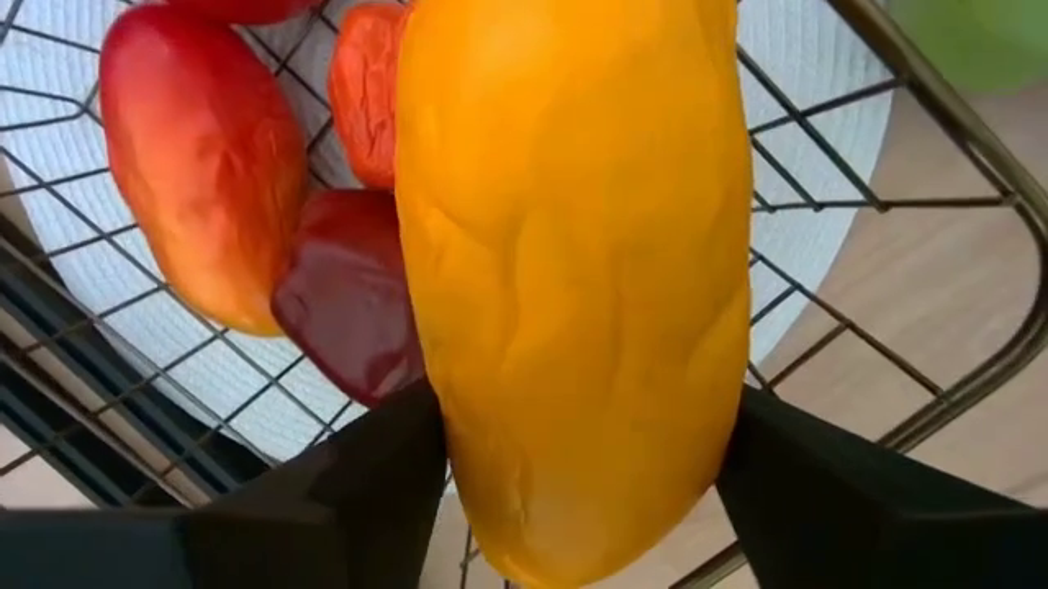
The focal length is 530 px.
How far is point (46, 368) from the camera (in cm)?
25.5
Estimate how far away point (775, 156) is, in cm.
20.0
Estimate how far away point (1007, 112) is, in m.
0.19
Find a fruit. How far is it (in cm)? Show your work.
Position in the image: (205, 144)
Edge pixels: (129, 208), (297, 124)
Size in pixels = √((297 - 129)² + (208 - 124)²) = 188 px
Physical size ≈ 6.1 cm
Depth = focal length × physical size / size in pixels = 530 × 6.1 / 188 = 17.2 cm
